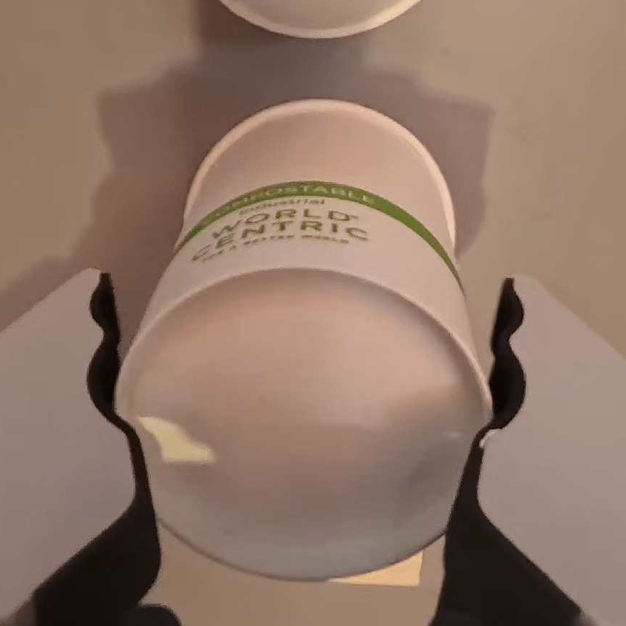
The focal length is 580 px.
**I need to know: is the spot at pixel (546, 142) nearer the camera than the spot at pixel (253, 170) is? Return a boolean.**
false

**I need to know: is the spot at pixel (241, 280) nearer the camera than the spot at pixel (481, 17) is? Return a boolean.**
true

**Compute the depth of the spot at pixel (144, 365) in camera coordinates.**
9 cm

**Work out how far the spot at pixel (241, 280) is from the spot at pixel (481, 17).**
13 cm

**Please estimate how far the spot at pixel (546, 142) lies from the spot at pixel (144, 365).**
15 cm

